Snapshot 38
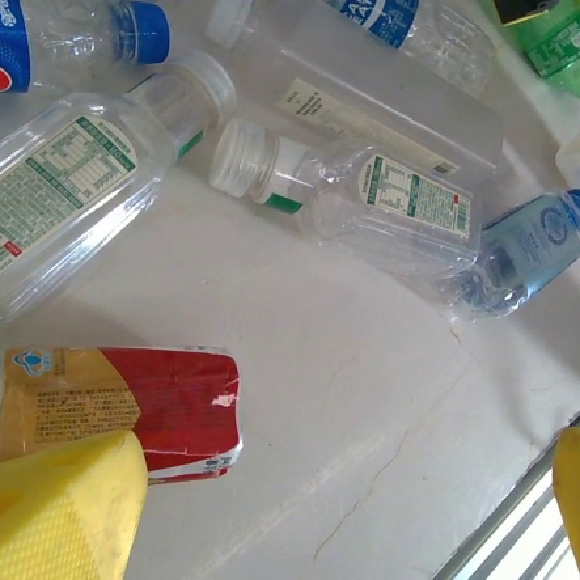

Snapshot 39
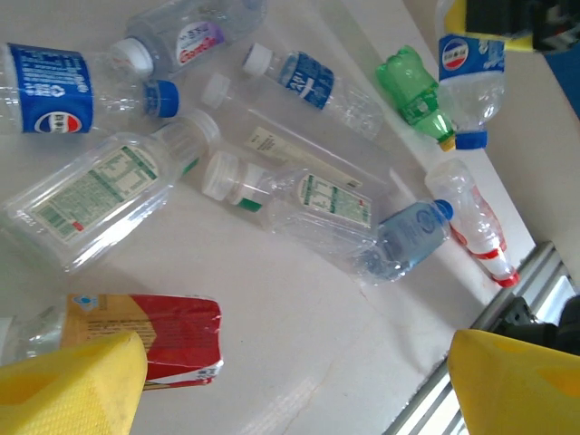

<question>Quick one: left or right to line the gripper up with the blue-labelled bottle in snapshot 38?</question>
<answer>left</answer>
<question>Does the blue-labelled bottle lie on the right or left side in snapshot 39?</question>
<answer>left</answer>
